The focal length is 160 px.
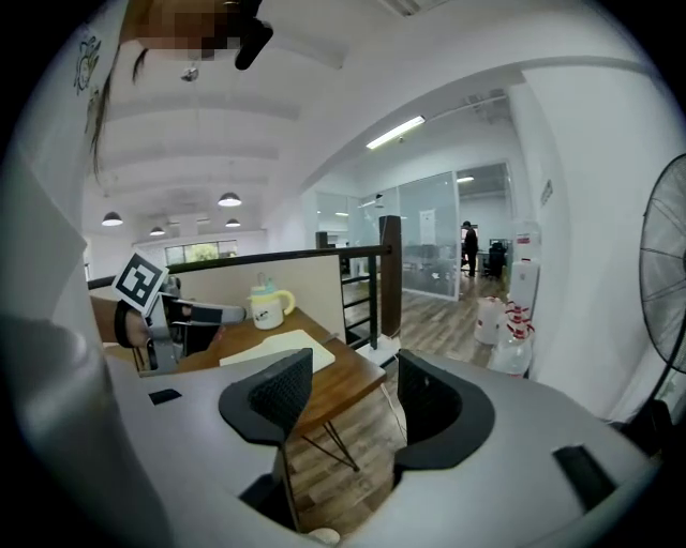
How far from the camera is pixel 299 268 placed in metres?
0.810

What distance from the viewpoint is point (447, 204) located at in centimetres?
256.0

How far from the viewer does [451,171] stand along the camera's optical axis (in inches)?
92.05

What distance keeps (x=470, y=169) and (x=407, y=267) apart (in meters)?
2.242

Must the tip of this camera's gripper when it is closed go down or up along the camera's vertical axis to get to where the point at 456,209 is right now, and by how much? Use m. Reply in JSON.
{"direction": "up", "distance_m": 1.179}

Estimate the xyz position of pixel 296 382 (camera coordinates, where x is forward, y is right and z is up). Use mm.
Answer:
(86, -34, -68)

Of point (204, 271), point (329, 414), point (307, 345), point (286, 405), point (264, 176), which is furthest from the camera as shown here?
point (264, 176)

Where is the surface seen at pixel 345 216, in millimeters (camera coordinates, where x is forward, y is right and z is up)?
(4065, -145, 1459)

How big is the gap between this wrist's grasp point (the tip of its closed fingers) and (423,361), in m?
0.055

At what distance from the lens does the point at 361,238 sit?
433.7cm

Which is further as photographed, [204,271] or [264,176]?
[264,176]

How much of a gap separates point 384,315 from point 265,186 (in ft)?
16.837

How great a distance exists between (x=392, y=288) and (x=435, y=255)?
1989 mm

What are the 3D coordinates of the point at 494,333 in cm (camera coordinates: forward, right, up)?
(126.2, 145.3, -61.7)

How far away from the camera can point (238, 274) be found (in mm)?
631

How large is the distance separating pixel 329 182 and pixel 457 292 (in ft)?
11.947

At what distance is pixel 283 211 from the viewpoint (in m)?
3.851

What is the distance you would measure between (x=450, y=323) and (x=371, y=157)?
388.8 centimetres

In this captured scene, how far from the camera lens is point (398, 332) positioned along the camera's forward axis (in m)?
1.540

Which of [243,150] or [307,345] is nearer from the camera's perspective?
[307,345]

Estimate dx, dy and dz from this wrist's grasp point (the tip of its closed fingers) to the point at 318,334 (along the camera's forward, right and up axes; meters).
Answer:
(0.433, -0.106, -0.163)

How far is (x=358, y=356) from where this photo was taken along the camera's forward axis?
0.412 metres

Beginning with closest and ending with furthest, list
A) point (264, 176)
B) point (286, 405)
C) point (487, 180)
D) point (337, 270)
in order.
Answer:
point (286, 405)
point (337, 270)
point (487, 180)
point (264, 176)

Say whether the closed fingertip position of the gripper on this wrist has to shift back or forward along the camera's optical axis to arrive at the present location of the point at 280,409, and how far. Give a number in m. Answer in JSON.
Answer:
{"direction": "back", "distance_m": 0.037}

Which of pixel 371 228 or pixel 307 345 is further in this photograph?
pixel 371 228

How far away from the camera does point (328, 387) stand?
0.308 m

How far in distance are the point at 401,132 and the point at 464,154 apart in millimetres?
1147
